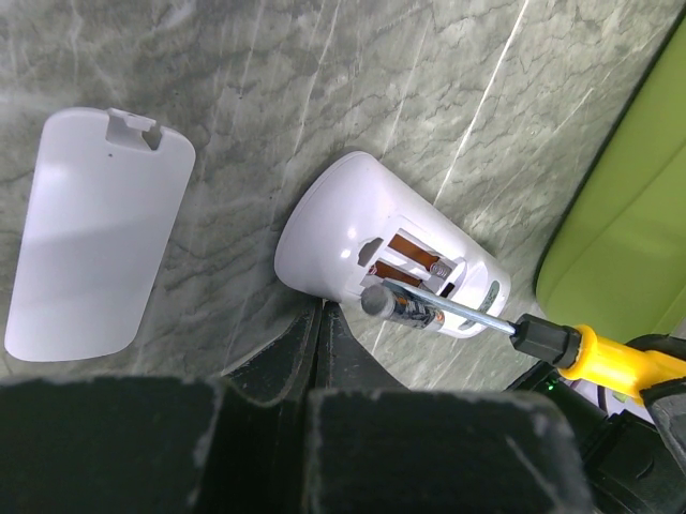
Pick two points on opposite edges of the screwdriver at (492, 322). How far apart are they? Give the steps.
Real span ~ 9.4 cm
Edge pixels: (382, 283), (661, 382)
Span in the image = sqrt((661 - 382)**2 + (382 - 283)**2) = 296 px
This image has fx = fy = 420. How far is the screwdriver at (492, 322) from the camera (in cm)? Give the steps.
Depth = focal length * real span / span in the image = 420 * 9.4 / 296 = 13.3 cm
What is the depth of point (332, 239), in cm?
12.0
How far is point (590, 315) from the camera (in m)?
0.24
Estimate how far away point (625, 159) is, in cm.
23.0
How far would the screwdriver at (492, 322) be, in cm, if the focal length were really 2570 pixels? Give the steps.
Depth = focal length * real span / span in the image = 2570 * 9.4 / 296 = 81.6 cm
